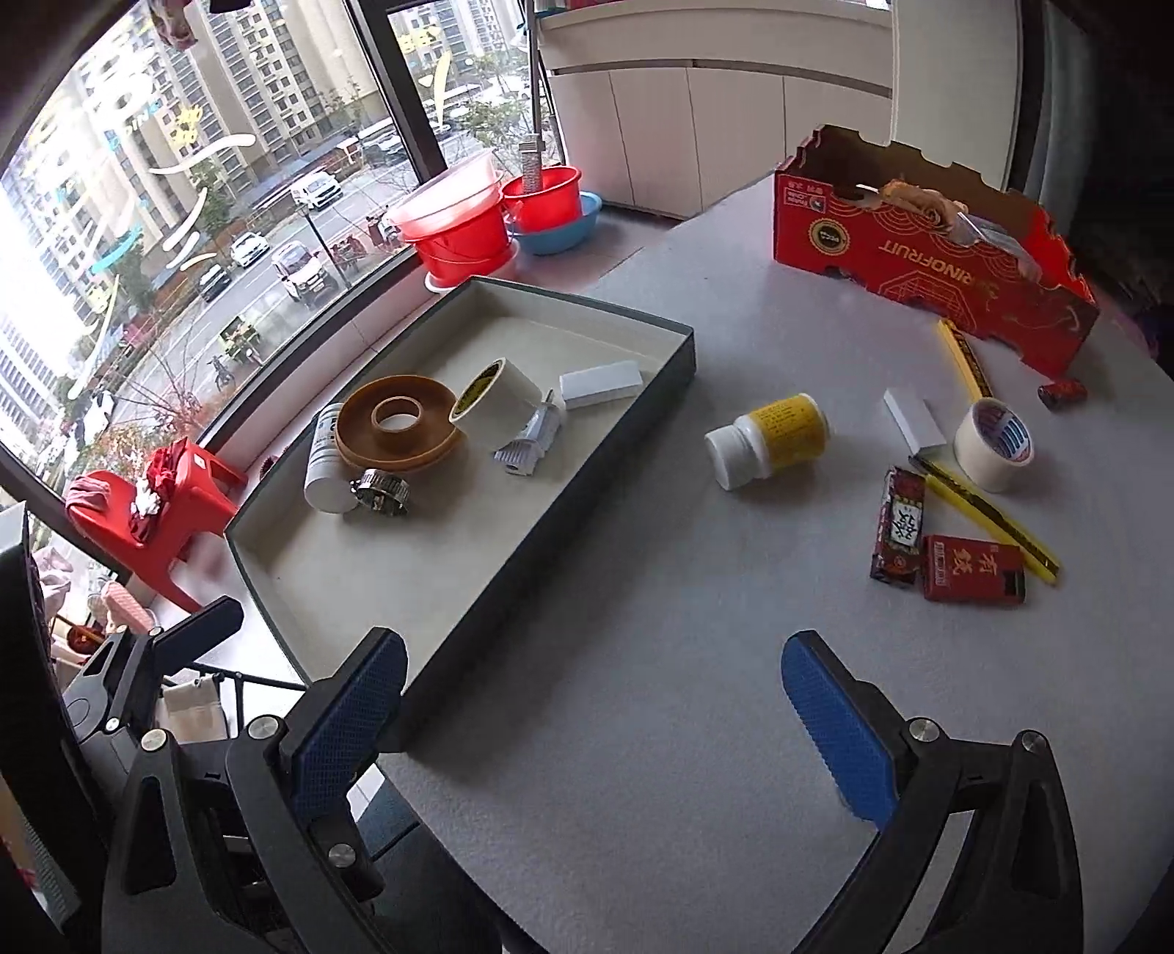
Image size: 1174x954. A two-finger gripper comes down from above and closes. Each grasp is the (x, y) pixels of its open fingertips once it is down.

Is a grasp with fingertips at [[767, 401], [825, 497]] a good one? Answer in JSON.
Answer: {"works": true}

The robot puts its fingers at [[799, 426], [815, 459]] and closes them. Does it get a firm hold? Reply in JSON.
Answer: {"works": false, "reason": "too_narrow"}

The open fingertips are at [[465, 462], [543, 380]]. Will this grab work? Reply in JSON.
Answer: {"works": true}

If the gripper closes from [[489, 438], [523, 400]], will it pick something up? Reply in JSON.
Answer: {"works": false, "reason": "too_narrow"}

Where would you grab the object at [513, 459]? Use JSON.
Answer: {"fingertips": [[464, 460], [535, 376]]}

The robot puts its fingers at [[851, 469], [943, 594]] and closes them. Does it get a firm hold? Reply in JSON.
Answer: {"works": false, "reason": "blocked"}

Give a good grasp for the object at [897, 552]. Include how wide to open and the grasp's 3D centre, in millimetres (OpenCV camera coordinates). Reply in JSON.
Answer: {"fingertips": [[886, 604], [905, 465]], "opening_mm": 87, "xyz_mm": [162, 15, 200]}

